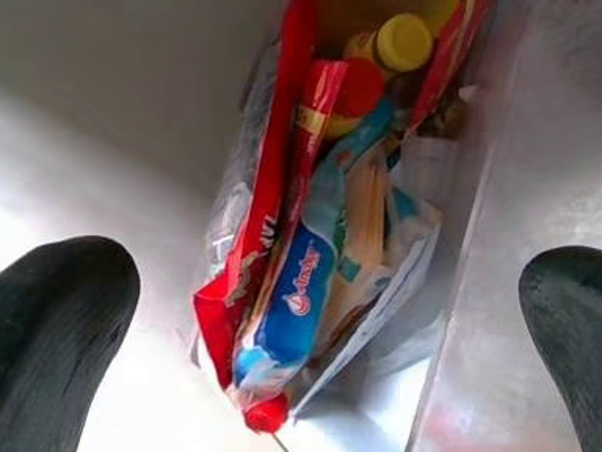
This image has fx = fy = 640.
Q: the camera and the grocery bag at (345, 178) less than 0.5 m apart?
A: yes
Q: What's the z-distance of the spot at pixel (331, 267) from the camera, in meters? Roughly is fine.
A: Estimated at 0.37 m.
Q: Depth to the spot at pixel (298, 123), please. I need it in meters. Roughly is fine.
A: It's 0.35 m away.
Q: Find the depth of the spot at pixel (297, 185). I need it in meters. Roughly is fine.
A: That's 0.35 m.
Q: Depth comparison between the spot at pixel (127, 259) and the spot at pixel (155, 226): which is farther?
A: That's the spot at pixel (155, 226).
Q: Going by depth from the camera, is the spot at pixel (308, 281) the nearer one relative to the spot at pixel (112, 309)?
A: no
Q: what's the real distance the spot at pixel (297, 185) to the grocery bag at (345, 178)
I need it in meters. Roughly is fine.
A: Estimated: 0.03 m.
